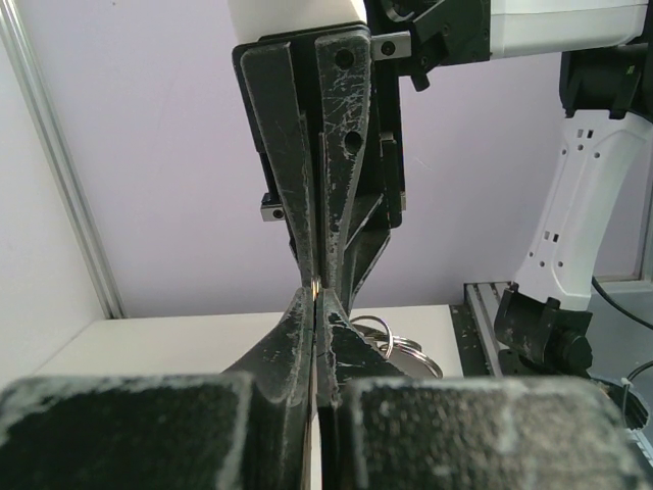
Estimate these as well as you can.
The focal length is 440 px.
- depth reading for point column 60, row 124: 80.0 cm
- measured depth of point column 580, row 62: 40.2 cm
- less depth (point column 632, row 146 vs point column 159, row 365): point column 632, row 146
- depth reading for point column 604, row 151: 40.2 cm
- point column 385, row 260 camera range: 81.5 cm
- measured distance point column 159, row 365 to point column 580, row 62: 69.1 cm
